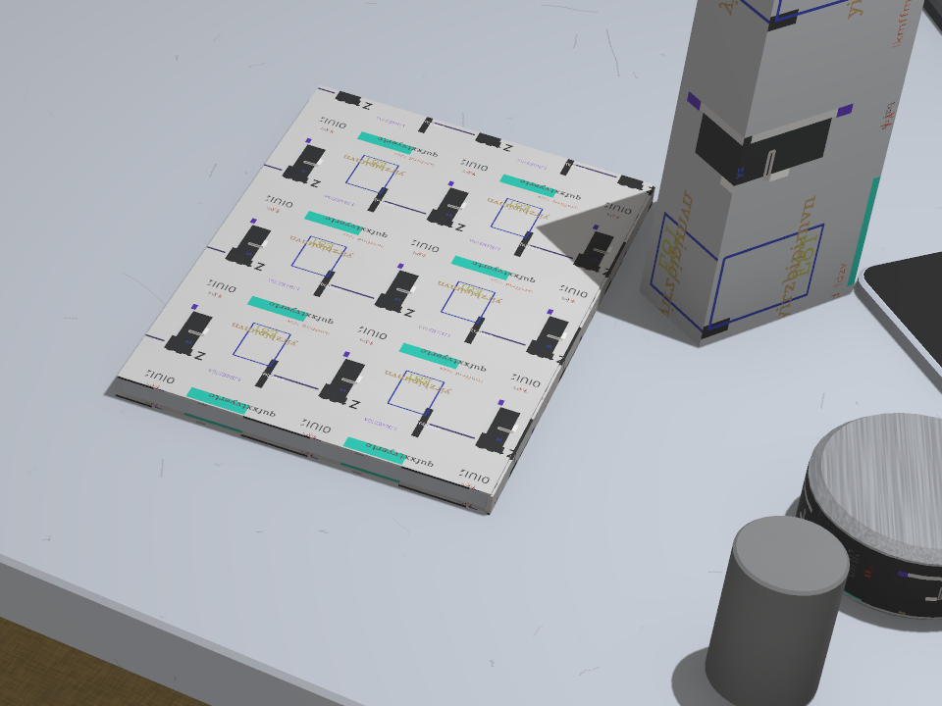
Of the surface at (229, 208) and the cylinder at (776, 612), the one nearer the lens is the cylinder at (776, 612).
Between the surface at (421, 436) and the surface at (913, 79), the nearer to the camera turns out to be the surface at (421, 436).
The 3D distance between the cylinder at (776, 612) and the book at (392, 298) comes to 0.25 meters.
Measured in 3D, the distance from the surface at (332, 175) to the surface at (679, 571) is 0.25 meters.
